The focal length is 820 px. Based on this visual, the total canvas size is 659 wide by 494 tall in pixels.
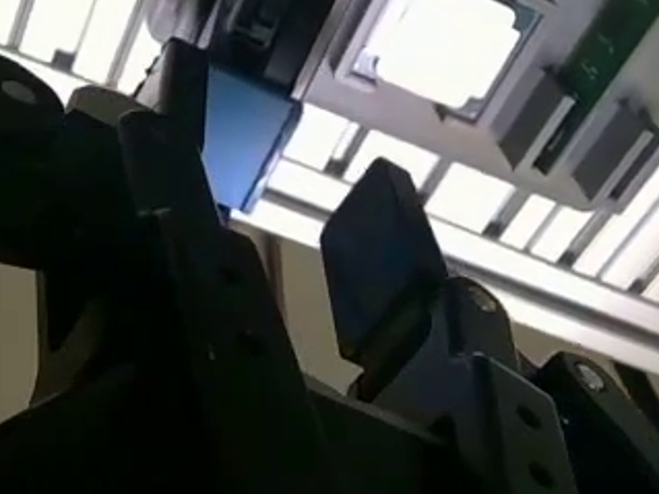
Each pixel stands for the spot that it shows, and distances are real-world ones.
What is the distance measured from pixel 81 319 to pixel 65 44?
240 millimetres

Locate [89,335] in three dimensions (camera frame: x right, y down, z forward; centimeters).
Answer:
(-2.8, 1.1, 9.6)

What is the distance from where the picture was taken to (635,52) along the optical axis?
289mm

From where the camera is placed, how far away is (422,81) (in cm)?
30.6

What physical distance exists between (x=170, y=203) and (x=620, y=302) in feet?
1.12

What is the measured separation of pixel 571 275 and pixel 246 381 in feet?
1.09

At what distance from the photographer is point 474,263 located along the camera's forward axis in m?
0.38

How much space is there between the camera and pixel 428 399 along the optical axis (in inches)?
4.23

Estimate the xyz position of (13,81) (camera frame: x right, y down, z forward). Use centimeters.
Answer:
(-4.2, -2.2, 10.4)

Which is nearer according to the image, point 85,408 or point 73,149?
point 85,408

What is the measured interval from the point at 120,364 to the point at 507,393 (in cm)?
4.5

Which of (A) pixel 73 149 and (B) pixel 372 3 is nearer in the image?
(A) pixel 73 149

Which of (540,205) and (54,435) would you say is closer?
(54,435)

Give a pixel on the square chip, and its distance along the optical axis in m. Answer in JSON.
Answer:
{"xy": [449, 38], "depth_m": 0.297}

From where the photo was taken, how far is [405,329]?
12.6 cm

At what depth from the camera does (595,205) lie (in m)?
0.33

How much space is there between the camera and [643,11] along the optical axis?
0.29 meters

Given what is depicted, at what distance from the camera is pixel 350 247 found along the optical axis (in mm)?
147
